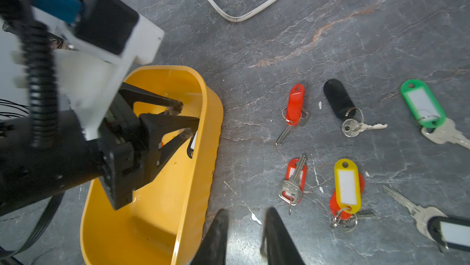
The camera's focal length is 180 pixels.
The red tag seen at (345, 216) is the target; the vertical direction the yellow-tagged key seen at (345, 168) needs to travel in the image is down.
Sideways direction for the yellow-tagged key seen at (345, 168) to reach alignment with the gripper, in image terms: left.
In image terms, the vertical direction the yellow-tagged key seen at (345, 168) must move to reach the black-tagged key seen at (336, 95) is up.
